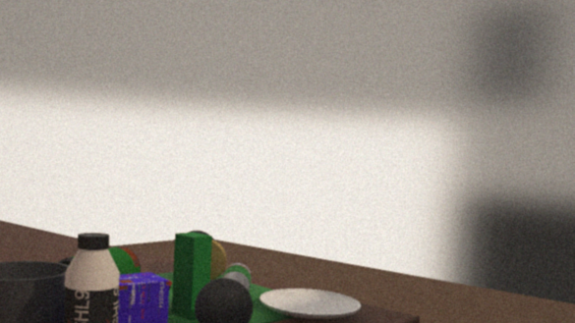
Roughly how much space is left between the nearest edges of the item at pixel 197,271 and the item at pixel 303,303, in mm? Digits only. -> 80
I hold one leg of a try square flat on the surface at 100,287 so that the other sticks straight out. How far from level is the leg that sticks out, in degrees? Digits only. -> 0
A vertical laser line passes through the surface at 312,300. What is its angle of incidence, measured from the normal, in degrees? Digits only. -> 1
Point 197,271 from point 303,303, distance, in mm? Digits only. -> 182
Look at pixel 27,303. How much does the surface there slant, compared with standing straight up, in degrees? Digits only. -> 4
